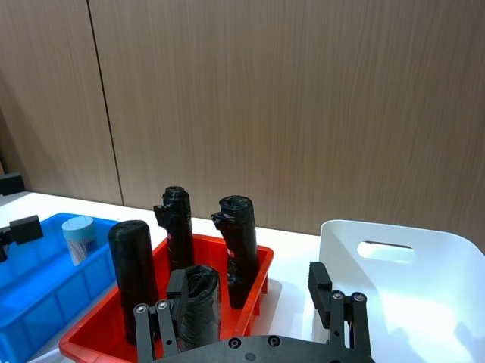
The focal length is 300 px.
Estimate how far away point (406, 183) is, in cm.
53.7
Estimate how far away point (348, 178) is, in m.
0.565
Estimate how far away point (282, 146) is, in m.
0.582
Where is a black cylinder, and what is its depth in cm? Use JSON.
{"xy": [130, 245], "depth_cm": 32.7}
